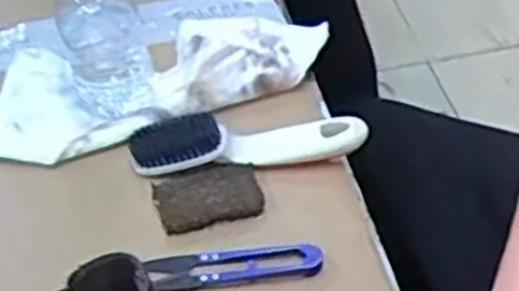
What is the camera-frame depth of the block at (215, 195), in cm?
55.6
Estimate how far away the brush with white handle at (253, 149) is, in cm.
57.9
